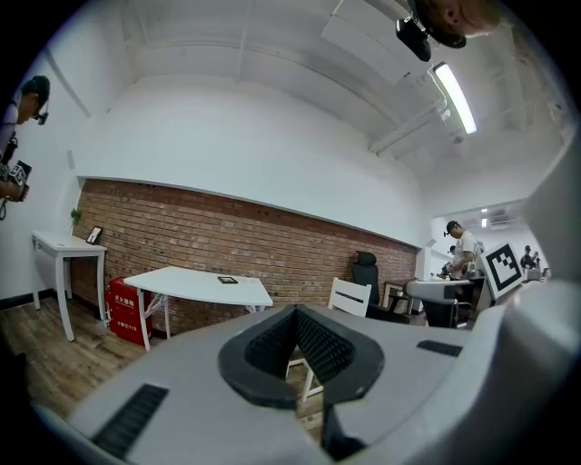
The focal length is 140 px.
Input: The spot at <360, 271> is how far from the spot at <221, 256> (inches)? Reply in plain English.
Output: Measured in 3D, the distance from the spot at <221, 256> to the spot at <360, 271> is 57 inches.
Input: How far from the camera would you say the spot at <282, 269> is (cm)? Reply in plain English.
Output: The distance between the lens and the spot at <282, 269> is 130 centimeters.
